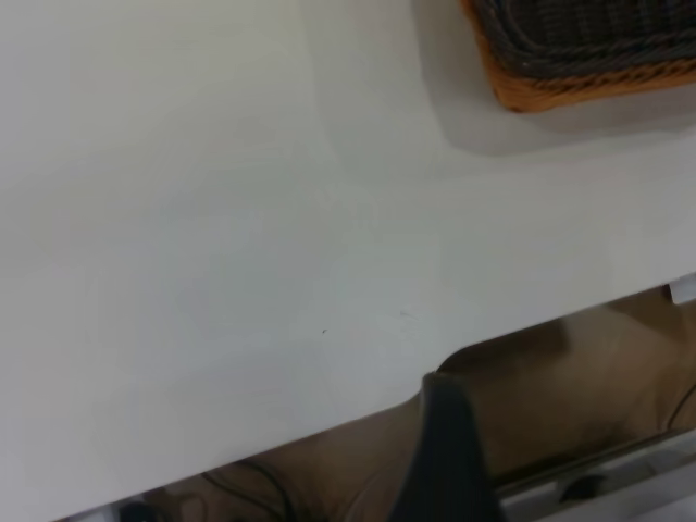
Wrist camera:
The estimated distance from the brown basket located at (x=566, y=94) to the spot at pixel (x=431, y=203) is 12.9 cm.
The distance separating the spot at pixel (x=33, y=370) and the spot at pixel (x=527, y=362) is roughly 123.6 cm.
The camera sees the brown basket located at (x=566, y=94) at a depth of 43.7 cm.
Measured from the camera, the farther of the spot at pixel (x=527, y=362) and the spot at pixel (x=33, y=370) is the spot at pixel (x=527, y=362).
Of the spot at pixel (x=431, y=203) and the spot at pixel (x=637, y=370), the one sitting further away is the spot at pixel (x=637, y=370).
